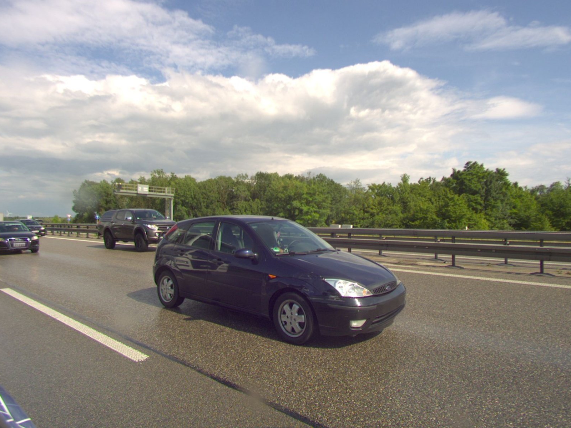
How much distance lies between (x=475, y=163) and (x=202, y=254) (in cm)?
5917

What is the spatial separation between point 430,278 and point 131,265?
27.6 feet

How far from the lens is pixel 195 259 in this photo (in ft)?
16.8

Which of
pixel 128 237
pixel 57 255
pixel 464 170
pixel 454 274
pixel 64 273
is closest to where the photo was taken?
pixel 454 274

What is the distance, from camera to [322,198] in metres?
54.1

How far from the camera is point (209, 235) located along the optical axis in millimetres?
5629

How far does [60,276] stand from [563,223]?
5134cm

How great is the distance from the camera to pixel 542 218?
41548 millimetres

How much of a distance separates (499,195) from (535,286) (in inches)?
2115

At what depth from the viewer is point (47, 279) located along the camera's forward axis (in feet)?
28.4

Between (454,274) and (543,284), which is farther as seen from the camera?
(454,274)

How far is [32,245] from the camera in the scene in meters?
15.5

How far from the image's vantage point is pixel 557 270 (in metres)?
9.52

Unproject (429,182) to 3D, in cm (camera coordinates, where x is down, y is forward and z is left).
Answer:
(-524, 6115, -2445)

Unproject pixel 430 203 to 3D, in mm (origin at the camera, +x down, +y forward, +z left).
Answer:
(-1373, 48631, -19576)

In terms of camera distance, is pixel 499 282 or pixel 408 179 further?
pixel 408 179

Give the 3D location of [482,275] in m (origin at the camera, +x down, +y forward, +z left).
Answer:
(1.41, 8.48, -4.62)

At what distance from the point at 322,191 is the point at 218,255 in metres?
49.6

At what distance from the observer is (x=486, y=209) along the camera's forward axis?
52.6 m

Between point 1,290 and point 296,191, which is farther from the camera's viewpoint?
point 296,191

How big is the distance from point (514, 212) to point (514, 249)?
167ft

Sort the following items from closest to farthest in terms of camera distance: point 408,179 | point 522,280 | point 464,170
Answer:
point 522,280 → point 464,170 → point 408,179

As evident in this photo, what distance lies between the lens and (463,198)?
52727 millimetres
